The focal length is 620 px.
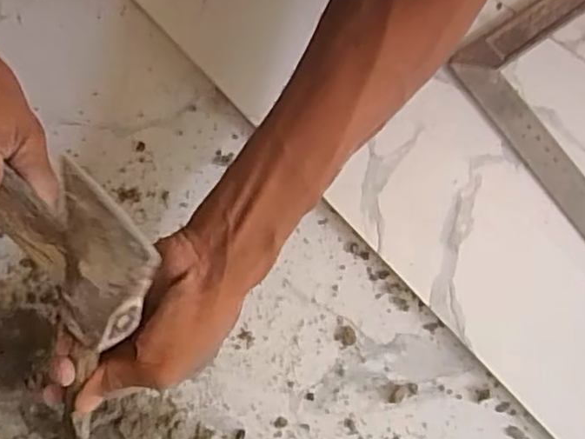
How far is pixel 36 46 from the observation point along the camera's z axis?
19.47 inches

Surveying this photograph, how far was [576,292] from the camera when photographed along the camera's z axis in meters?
0.407

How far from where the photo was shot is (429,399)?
1.357 ft

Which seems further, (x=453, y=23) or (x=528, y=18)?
(x=528, y=18)

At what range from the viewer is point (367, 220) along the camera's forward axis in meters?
0.428

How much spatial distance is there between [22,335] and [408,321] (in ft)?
0.919

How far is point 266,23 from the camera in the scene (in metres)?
0.463

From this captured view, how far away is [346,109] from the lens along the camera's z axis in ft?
1.095

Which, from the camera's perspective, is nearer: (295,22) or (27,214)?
(27,214)

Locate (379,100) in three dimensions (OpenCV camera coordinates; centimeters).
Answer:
(4.9, -6.7, 34.1)

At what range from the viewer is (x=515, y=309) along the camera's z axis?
409mm

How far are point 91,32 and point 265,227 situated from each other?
0.804 ft

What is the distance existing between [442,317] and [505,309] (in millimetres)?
42

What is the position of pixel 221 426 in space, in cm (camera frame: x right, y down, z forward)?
(-4.5, 13.6, 43.0)

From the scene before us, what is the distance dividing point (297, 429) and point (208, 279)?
0.440ft

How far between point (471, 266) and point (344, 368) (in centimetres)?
11.0

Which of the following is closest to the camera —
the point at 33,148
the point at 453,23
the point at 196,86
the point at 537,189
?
the point at 453,23

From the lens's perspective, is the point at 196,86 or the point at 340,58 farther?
the point at 196,86

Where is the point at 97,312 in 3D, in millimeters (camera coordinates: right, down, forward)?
(-96, 45, 326)

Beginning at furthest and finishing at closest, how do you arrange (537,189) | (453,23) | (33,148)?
(537,189) → (33,148) → (453,23)

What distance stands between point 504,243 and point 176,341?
0.735 feet

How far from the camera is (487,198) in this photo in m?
0.422

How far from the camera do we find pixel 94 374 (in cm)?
37.5
